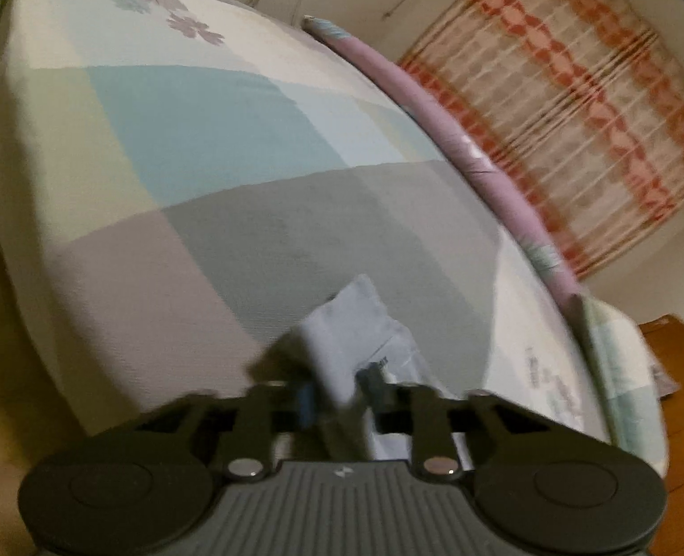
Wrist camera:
Q1. Is the surface at (526, 67) more than 1100 millimeters from where the picture was taken?
A1. Yes.

Q2. Is the surface at (499, 117) more than 4000 millimeters from where the picture was taken?
A2. No.

Q3. Is the surface at (205, 469) more than 30 millimeters from where the picture was taken?
A3. Yes.

Q4. Is the surface at (352, 77) more than 300 millimeters from where the picture was taken?
A4. Yes.

Q5. Is the surface at (158, 166) more than 100 millimeters from where the picture was taken?
A5. Yes.

Q6. Is the surface at (177, 525) more than 80 millimeters from where the picture was taken?
A6. No.

Q7. The surface at (518, 30) is how far from the camera in mm? Roughly is fine.
A7. Approx. 1671 millimeters.

